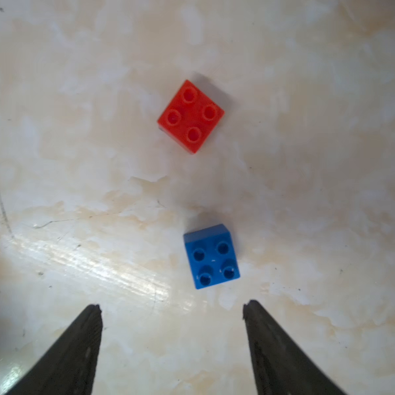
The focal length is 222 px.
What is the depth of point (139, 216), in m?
0.168
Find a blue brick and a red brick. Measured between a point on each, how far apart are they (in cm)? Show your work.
Blue brick: pixel (211, 256), depth: about 15.1 cm
Red brick: pixel (191, 115), depth: about 14.4 cm
Offset across the image: about 8.8 cm
Depth offset = 15.1 - 14.4 = 0.7 cm
Total distance = sqrt(offset across the image^2 + depth offset^2) = sqrt(8.8^2 + 0.7^2) = 8.8 cm
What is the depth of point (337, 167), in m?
0.166
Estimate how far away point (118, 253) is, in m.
0.170
